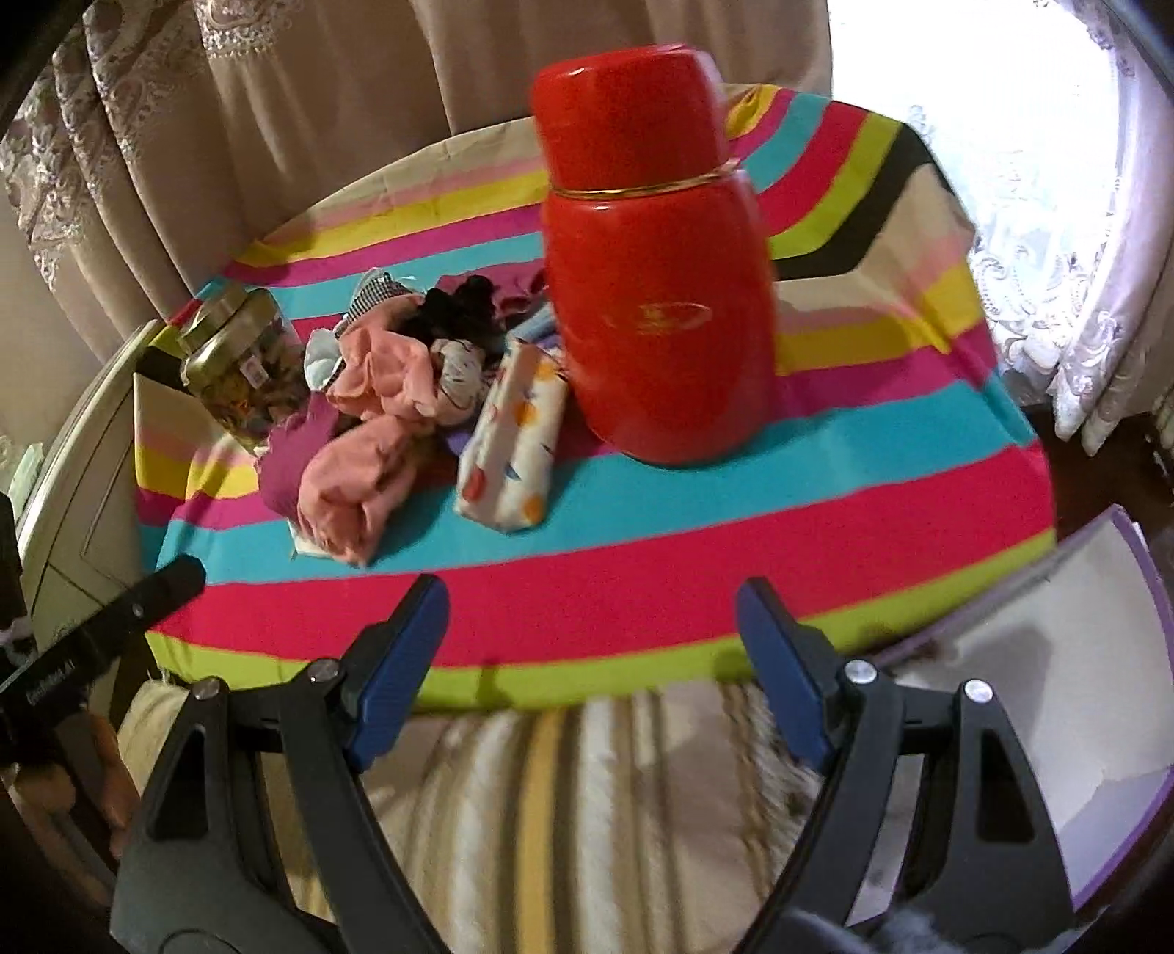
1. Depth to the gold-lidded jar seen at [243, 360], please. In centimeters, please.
approx. 33.5 cm
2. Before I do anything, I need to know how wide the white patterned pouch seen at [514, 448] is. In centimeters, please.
approx. 5.0 cm
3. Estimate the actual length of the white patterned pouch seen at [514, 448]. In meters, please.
approx. 0.119 m
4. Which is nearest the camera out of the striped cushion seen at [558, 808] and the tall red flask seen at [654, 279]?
the striped cushion
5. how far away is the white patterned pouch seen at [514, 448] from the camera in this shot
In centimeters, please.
approx. 27.0 cm
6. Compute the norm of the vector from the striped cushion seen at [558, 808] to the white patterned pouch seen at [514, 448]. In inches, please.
approx. 7.8 in
